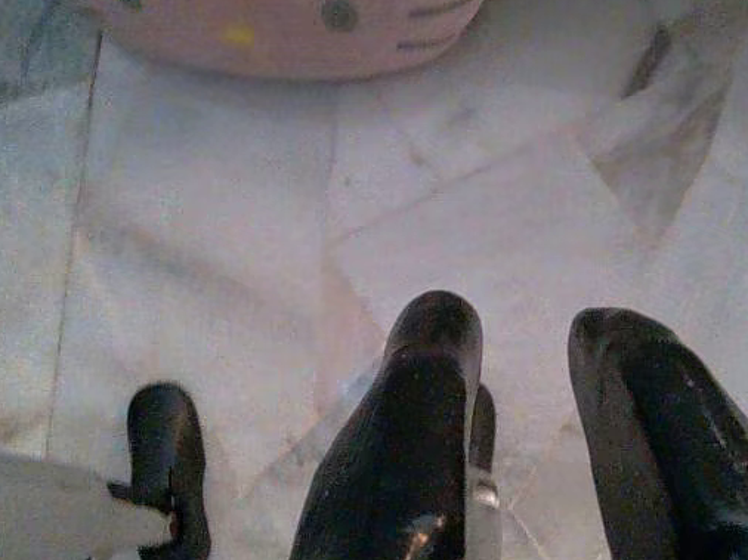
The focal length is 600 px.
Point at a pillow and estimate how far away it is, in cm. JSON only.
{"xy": [266, 0], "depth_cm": 49.1}
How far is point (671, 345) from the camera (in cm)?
8.0
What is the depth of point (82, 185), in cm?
64.3
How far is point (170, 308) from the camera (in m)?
0.633
